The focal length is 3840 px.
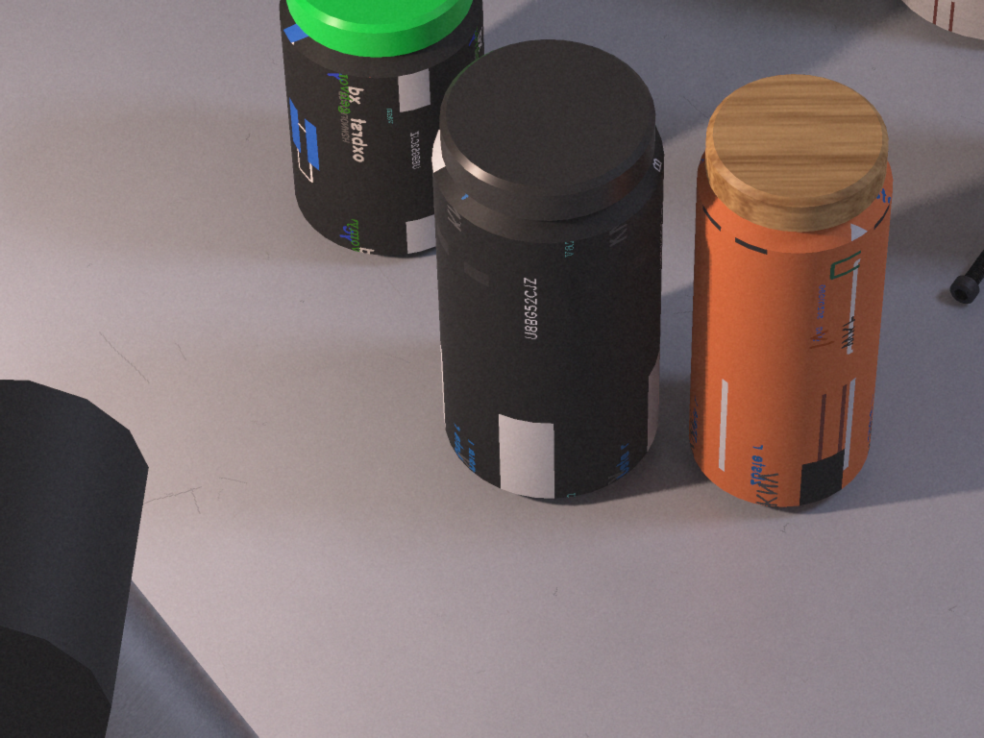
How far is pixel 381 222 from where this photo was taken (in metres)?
1.315

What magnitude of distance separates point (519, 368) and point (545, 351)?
0.51 inches

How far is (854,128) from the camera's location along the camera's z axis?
1.164m

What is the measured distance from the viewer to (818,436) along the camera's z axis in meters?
1.229

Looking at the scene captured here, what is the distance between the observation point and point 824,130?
1.164 m

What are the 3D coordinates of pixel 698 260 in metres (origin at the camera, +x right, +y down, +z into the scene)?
(0.064, -0.034, 1.197)

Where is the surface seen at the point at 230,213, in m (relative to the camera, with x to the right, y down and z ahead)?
(-0.092, -0.055, 1.350)

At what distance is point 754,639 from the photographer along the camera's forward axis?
1.228 meters

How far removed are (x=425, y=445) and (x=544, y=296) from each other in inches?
4.63

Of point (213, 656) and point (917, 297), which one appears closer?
point (213, 656)

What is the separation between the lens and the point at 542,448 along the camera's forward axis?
4.064 ft

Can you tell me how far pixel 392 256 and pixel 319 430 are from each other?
8.1 centimetres

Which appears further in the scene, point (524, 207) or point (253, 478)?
point (253, 478)

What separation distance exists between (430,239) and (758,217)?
20.0 centimetres

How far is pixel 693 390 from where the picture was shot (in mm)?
1246

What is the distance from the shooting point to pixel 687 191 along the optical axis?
135.3 centimetres

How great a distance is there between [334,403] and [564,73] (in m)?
0.171

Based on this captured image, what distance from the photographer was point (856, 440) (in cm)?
124.6

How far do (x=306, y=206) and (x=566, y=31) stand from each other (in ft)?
0.440

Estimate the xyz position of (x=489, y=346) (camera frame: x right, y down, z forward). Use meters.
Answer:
(-0.001, -0.007, 1.208)
